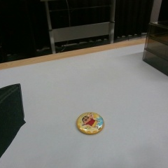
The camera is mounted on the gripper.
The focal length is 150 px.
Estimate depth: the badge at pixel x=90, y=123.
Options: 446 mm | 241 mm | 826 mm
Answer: 241 mm
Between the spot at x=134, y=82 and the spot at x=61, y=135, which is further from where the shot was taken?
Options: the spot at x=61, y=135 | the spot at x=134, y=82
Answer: the spot at x=134, y=82
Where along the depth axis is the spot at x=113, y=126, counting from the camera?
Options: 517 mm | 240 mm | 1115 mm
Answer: 240 mm
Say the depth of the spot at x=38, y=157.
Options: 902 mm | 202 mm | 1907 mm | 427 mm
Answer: 202 mm
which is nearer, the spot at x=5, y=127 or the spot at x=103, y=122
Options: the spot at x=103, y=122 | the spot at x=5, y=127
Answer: the spot at x=5, y=127
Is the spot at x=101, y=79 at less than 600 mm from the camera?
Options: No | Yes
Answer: Yes
